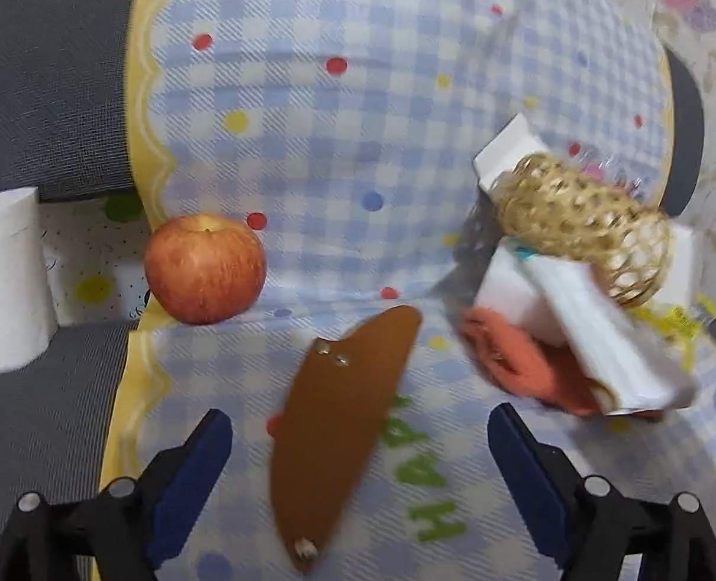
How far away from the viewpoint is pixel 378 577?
10.8 cm

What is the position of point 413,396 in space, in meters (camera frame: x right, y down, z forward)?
(0.029, 0.055, 0.184)

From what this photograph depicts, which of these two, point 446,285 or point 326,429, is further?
point 446,285

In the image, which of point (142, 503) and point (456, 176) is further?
point (456, 176)

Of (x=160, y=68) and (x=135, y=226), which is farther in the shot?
(x=135, y=226)

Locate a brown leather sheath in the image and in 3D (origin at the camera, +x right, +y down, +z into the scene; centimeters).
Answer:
(338, 409), at (-1.0, 5.9, 17.3)

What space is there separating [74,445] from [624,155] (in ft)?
1.75

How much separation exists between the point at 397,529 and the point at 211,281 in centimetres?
16.3

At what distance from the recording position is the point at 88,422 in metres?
0.14

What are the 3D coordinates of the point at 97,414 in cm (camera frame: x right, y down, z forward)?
(-14.0, 6.3, 15.0)

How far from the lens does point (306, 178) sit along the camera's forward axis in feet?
0.77

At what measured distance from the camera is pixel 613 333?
0.561 feet

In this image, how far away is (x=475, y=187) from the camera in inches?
11.12

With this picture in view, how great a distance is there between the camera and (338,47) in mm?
186

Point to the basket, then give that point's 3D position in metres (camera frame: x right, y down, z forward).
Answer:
[585,227], at (0.155, -0.046, 0.212)

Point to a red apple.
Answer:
(206, 268)

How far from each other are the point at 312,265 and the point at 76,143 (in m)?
0.20

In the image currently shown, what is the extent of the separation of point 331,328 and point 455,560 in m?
0.15

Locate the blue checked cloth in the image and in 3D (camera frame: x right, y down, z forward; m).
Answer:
(335, 143), at (-0.014, -0.095, 0.222)

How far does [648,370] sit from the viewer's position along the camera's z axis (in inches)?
5.75

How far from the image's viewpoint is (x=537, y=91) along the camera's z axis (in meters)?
0.26
